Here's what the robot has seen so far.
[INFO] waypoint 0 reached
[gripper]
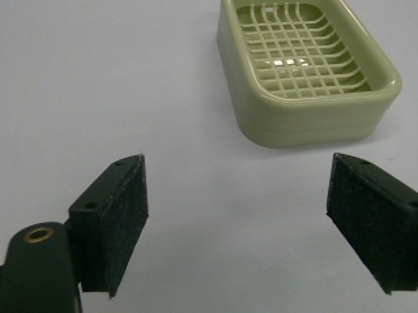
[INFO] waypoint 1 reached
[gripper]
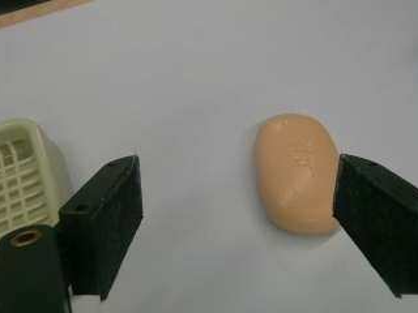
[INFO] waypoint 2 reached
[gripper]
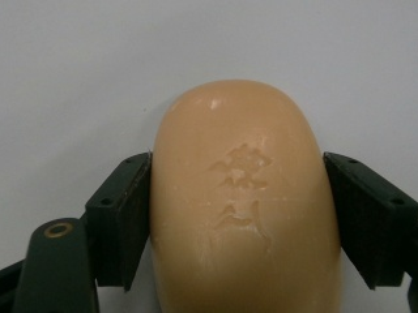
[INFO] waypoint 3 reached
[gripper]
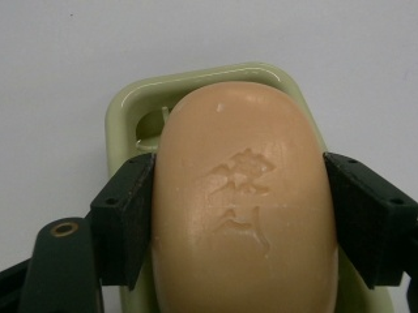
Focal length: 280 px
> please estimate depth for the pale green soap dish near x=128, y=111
120mm, roughly.
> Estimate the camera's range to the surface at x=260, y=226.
That's 71mm.
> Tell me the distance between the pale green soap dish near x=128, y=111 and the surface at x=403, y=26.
approx 186mm
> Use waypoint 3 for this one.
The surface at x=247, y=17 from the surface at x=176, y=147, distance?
roughly 139mm
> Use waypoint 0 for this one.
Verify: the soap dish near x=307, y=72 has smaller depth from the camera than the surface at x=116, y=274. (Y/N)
N.
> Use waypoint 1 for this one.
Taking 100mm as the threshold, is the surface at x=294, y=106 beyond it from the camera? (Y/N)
Y.
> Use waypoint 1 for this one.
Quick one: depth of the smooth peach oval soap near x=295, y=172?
Roughly 179mm.
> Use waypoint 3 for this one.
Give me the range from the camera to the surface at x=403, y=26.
It's 184mm away.
